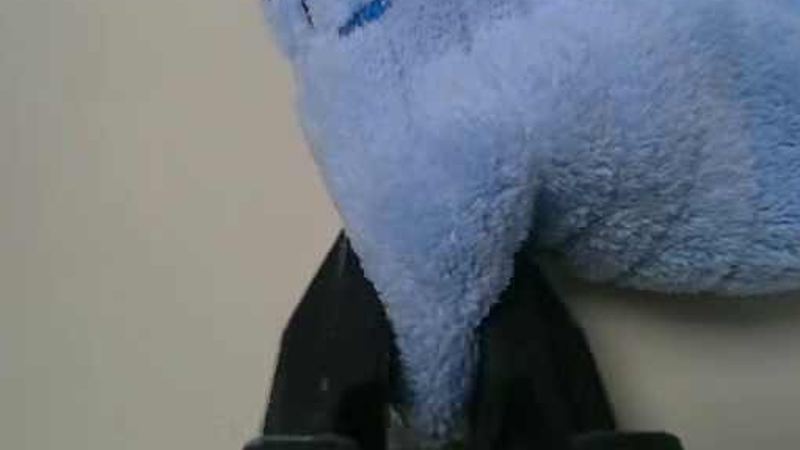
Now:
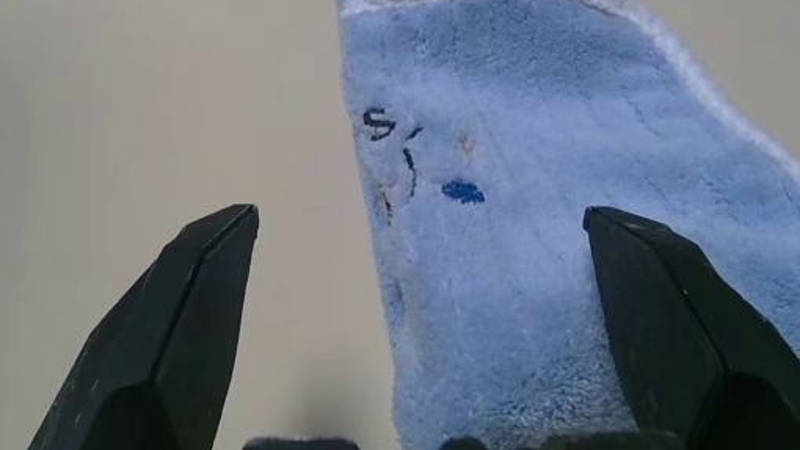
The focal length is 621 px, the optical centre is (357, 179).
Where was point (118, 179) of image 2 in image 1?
[73, 184]
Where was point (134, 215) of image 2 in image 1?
[100, 227]
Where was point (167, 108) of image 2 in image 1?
[107, 75]
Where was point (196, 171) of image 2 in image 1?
[159, 151]
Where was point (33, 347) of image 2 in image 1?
[30, 419]
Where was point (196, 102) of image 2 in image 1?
[139, 57]
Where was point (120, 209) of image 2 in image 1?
[83, 223]
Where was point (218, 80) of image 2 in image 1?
[159, 20]
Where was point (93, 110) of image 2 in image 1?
[25, 100]
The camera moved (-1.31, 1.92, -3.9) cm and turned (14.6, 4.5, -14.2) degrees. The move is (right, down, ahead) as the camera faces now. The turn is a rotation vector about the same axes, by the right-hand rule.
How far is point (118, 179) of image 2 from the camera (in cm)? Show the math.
Match in image 1: (73, 184)
Lens distortion: small
Without the rotation = (73, 184) rotated by (-14.6, -4.5, 14.2) degrees = (-7, 266)
Shift in x = -7 - 118 = -125 px
Pixels from centre = -7 - 357 = -364 px
Depth = (focal length · move right - pixels from centre · move ahead) / shift = (621 · (-1.31) - (-364) · (-3.9)) / (-125) = (-813.51 - 1419.6) / (-125) = -2233.11 / (-125) = 17.9 cm
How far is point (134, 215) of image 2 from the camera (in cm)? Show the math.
Match in image 1: (100, 227)
Lens distortion: small
Without the rotation = (100, 227) rotated by (-14.6, -4.5, 14.2) degrees = (4, 318)
Shift in x = 4 - 134 = -130 px
Pixels from centre = 4 - 357 = -353 px
Depth = (focal length · move right - pixels from centre · move ahead) / shift = (621 · (-1.31) - (-353) · (-3.9)) / (-130) = (-813.51 - 1376.7) / (-130) = -2190.21 / (-130) = 16.8 cm
